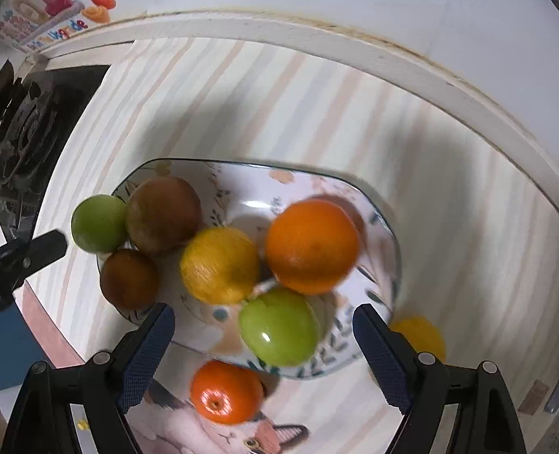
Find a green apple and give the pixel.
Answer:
(279, 332)

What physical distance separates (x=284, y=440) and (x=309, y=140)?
0.981 ft

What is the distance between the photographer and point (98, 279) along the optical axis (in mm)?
237

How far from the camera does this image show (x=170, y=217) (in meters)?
0.165

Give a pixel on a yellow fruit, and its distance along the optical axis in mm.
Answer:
[422,338], 139 mm

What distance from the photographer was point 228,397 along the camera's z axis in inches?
6.13

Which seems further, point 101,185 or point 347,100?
point 101,185

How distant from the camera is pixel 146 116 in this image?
9.97 inches

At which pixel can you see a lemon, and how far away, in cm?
(220, 265), 15.6 cm

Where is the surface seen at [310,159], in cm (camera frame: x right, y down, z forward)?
(2.8, -6.1, 21.8)

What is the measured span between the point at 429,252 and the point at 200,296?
0.631 ft

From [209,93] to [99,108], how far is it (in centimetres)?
19.7

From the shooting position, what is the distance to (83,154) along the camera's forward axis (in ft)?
0.872

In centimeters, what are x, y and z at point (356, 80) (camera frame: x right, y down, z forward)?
(8.3, -15.4, 22.1)

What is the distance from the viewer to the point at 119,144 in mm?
255

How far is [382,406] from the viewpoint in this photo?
17.9 centimetres

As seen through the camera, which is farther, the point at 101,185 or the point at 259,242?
the point at 101,185

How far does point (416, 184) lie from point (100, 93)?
0.446m

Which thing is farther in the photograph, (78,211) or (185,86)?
(185,86)

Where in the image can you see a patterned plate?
(224, 165)

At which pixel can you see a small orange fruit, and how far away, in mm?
(226, 392), 157 mm

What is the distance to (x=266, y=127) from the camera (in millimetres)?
228
